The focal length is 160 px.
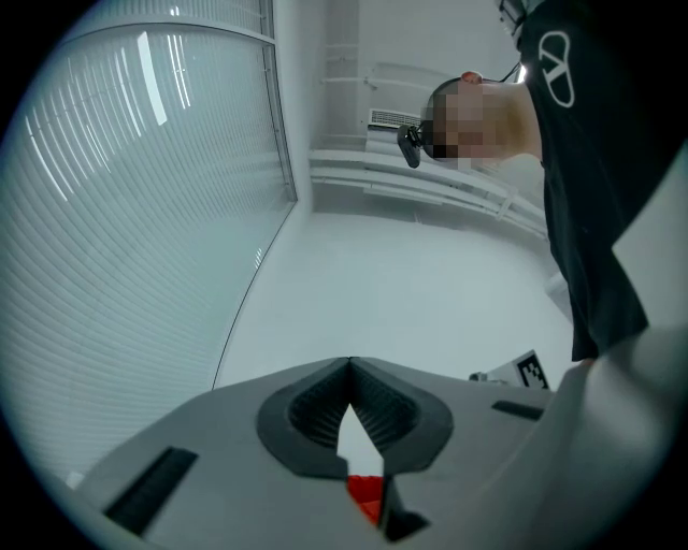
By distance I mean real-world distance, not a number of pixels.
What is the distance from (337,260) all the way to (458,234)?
1.314 meters

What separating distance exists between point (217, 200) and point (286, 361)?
2.856 feet

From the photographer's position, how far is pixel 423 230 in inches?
57.70

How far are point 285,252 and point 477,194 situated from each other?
189.6 cm

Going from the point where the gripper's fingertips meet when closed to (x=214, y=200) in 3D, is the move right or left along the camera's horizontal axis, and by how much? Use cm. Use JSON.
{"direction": "left", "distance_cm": 49.8}

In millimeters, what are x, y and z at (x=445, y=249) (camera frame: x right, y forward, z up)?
(928, 1343, 222)

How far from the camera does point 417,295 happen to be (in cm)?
108.8

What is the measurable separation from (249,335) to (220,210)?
0.661 meters

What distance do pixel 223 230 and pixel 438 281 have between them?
4.538 feet

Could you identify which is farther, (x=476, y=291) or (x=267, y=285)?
(x=476, y=291)

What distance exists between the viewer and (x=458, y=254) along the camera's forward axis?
52.23 inches

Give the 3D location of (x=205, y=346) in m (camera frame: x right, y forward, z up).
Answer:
(-0.562, 0.505, -0.295)

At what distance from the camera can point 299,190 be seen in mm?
1184

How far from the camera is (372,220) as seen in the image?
149.8cm

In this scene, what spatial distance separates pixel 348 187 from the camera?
182.0 centimetres

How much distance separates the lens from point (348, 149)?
1.212 m

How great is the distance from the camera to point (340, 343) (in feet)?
2.986

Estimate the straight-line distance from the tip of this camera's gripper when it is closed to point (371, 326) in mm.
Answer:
916

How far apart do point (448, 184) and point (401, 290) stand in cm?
118.6

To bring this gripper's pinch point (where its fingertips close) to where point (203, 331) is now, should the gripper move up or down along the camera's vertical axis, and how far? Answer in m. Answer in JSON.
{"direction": "down", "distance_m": 0.175}

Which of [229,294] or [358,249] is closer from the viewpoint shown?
[229,294]

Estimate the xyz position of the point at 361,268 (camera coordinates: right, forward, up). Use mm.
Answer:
(127, 1198, 43)

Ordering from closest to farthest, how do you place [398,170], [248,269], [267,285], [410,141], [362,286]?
[410,141] → [248,269] → [267,285] → [362,286] → [398,170]

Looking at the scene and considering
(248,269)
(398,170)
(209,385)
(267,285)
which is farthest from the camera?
(398,170)

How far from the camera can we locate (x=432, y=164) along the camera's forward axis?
116.6 cm

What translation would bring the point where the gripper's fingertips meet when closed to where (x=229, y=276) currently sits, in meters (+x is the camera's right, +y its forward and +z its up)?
(-0.525, 0.530, 0.041)
